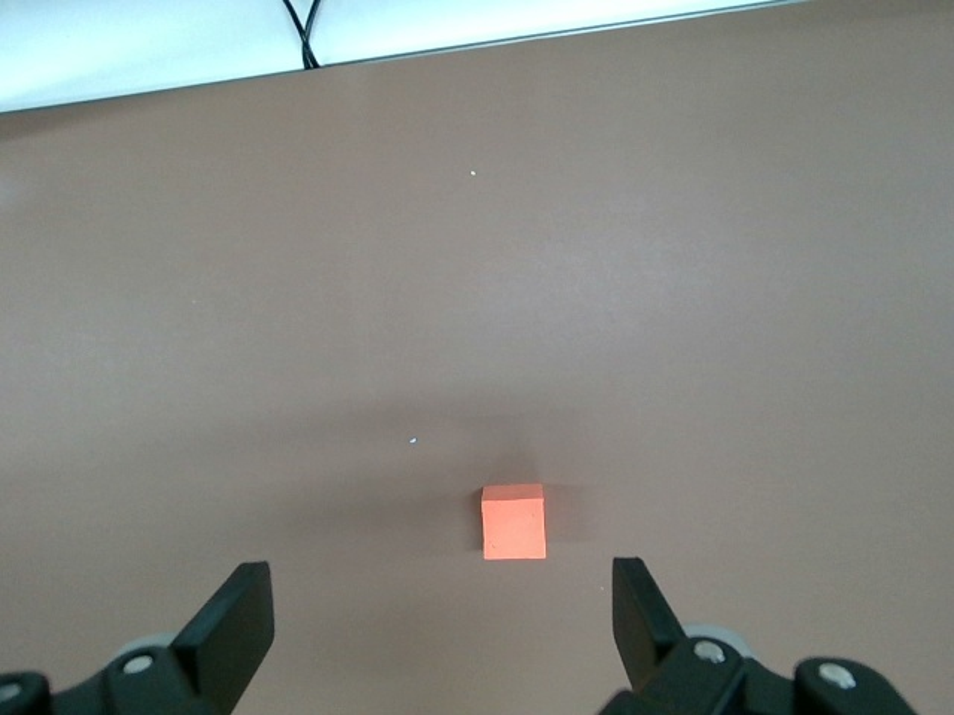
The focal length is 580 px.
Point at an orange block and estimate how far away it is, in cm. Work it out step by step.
Position in the image: (512, 507)
Edges: (483, 523), (543, 520)
Span in the image = √((543 − 483)² + (523 − 520)²) = 60 px
Real span ≈ 5.9 cm
Distance from the camera = focal length × real span ÷ span in the image = 580 × 5.9 ÷ 60 = 57.0 cm
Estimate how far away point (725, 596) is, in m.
0.615
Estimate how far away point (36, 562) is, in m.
0.664
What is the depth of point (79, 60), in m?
0.619
